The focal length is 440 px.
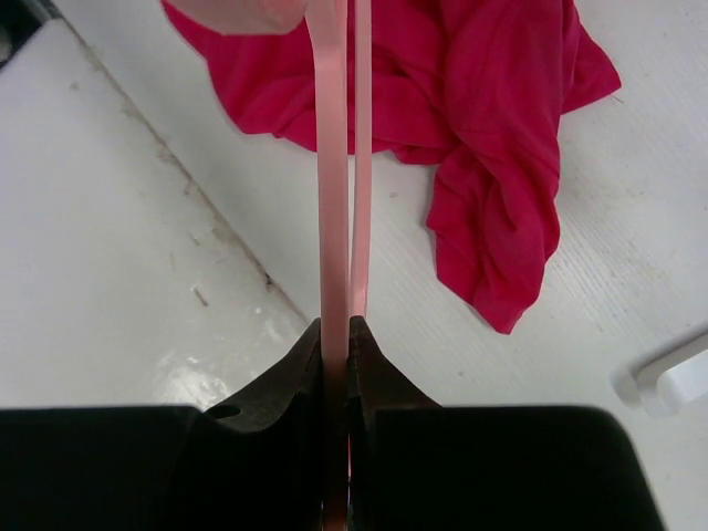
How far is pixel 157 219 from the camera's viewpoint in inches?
13.65

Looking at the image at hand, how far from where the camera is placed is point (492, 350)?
0.34 metres

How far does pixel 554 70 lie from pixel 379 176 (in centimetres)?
13.3

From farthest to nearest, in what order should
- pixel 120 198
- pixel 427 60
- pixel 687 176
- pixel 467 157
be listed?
pixel 120 198 > pixel 687 176 > pixel 467 157 > pixel 427 60

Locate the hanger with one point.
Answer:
(331, 166)

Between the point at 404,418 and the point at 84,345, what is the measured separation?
412 mm

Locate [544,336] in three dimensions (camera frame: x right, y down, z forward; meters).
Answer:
(0.145, 0.053, 0.336)

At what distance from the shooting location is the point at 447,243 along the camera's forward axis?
0.32m

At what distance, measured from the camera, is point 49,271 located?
36.0cm

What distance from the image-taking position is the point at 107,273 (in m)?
0.36

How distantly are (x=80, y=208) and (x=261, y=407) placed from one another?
35.3 centimetres

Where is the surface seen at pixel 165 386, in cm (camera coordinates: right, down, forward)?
(-16.1, 9.9, 36.6)

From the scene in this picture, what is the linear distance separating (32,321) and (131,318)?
0.09 m

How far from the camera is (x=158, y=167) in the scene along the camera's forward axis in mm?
341

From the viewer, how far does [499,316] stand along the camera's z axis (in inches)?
12.58

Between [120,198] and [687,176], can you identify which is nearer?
[687,176]

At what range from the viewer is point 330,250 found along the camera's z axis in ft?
0.36

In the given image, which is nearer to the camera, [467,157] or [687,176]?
[467,157]
